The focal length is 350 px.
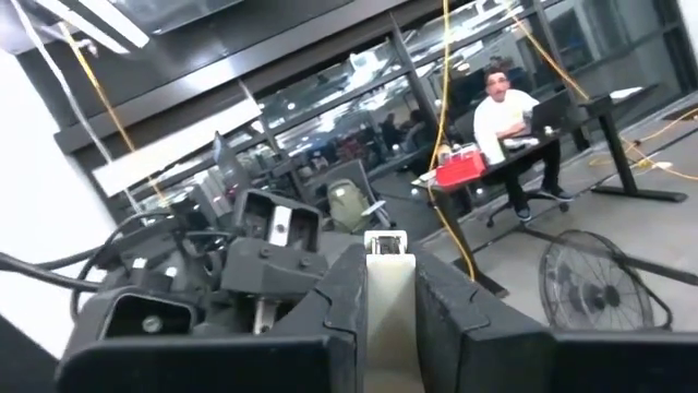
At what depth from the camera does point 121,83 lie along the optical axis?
3.421m

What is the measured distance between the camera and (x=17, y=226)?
2.799m

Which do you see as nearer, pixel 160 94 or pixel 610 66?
pixel 160 94

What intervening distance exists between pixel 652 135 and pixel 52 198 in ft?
19.547

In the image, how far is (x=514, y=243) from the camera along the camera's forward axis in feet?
9.830

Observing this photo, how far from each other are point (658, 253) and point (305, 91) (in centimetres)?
328.8

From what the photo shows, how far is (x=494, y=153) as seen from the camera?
2318 millimetres

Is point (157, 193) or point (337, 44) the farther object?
point (337, 44)

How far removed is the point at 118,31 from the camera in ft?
9.020

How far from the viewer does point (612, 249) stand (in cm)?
154.8

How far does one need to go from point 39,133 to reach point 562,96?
14.404 feet

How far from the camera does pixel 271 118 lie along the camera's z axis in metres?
3.778

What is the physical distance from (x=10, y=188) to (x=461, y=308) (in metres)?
3.981

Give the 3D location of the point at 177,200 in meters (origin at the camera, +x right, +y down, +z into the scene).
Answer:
(-1.808, 0.039, 3.535)

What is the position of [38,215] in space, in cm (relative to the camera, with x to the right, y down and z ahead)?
(-267.3, 16.1, 292.3)

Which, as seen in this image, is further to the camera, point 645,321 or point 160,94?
point 160,94

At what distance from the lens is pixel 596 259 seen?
1492 mm

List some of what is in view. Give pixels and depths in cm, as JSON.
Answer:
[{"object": "pale stapler remover", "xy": [384, 286], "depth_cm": 8.8}]
